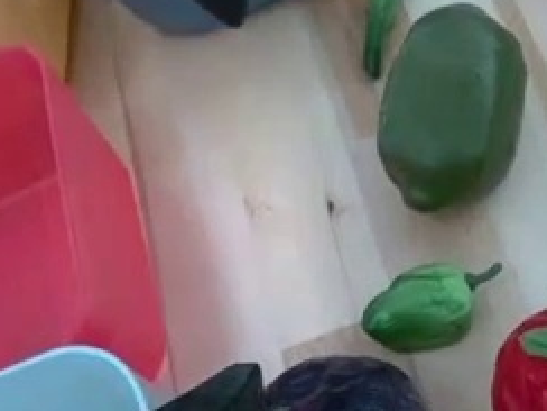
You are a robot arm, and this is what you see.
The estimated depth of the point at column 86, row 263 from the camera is 0.234 m.
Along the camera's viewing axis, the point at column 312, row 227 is 0.285 m out.
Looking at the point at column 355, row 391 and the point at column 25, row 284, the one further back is the point at column 25, row 284.
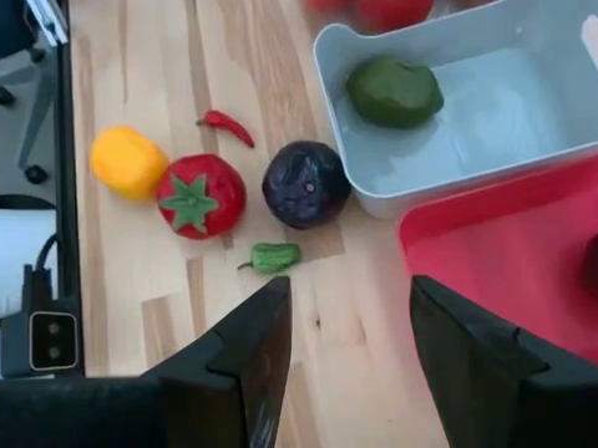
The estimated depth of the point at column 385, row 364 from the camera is 0.295 m.
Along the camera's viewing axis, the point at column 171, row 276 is 0.345 m out.
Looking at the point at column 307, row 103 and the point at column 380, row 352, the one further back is the point at column 307, row 103.
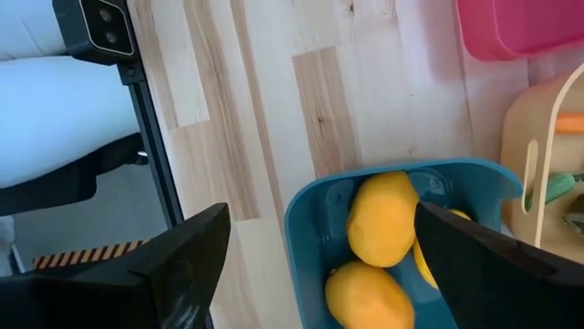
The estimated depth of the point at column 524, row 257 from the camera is 0.065 m.
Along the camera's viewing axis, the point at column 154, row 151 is 0.294 m out.
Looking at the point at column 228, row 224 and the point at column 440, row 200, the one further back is the point at column 440, row 200.
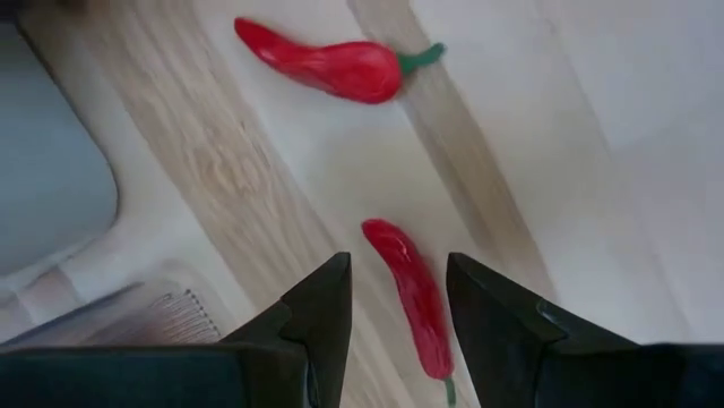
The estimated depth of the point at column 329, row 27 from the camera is 0.106 m.
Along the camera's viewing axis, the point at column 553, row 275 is 0.111 m out.
